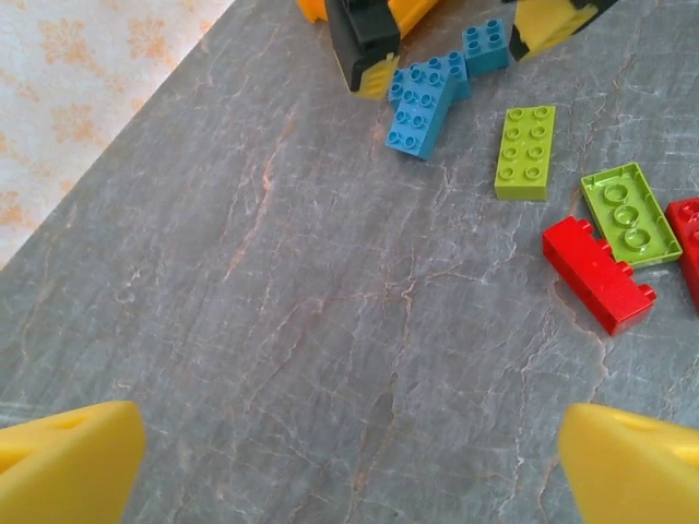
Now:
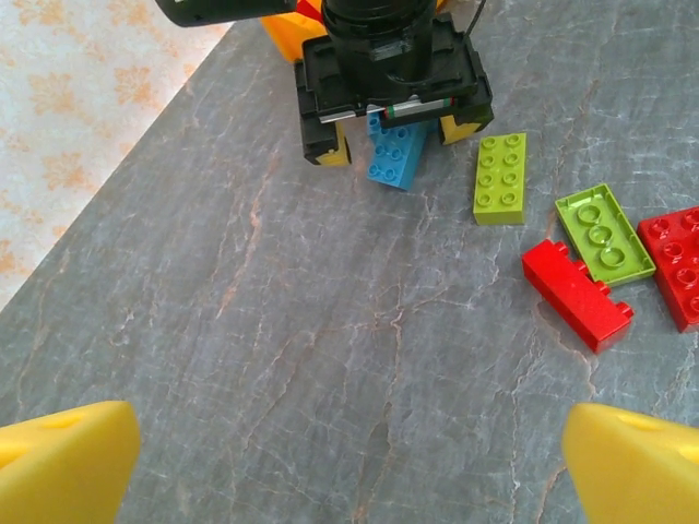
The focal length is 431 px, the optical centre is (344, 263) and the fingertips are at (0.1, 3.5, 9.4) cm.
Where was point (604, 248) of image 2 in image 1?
[629, 229]
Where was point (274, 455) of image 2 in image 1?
[276, 419]
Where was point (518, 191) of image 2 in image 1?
[543, 166]
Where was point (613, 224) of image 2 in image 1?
[640, 205]
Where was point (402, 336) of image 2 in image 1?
[412, 308]
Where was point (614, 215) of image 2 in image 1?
[642, 196]
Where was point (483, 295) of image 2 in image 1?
[498, 271]
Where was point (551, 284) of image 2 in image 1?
[572, 262]
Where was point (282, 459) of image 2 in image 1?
[284, 422]
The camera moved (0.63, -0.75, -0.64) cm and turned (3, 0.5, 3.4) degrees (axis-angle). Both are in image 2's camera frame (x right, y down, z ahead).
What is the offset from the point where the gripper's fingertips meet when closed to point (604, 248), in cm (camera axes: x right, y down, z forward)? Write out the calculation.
Match in image 1: (629, 229)
Lens distortion: small
Corrected for the turn = (629, 229) rotated by (-3, -0.5, -3.4) degrees = (621, 235)
Disparity in x = 621 - 604 = 17 px
Pixels from centre = 621 - 344 = 277 px
Depth = (focal length * move right - pixels from centre * move ahead) / disparity = (431 * 0.63 - 277 * (-0.64)) / 17 = (271.53 - (-177.28)) / 17 = 448.81 / 17 = 26.4 cm
Right of the camera: about 16.1 cm
Down from the camera: about -0.9 cm
From the fingertips = (right, down, depth) - fingertips = (16.1, -0.9, 26.4) - (0.1, 3.5, 9.4) = (16.0, -4.4, 17.0) cm
Would the fingertips close on that exact spot? no
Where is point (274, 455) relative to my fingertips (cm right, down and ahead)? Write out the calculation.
Match in image 1: (276, 419)
Lens distortion: small
Corrected for the turn = (276, 419) rotated by (-3, -0.5, -3.4) degrees = (281, 449)
Disparity in x = 281 - 274 = 7 px, too small to triangulate
Estimated depth: about 30.6 cm
Right of the camera: about -5.0 cm
Down from the camera: about 13.8 cm
From the fingertips = (right, down, depth) - fingertips = (-5.0, 13.8, 30.6) - (0.1, 3.5, 9.4) = (-5.1, 10.3, 21.2) cm
Would the fingertips close on that exact spot? no
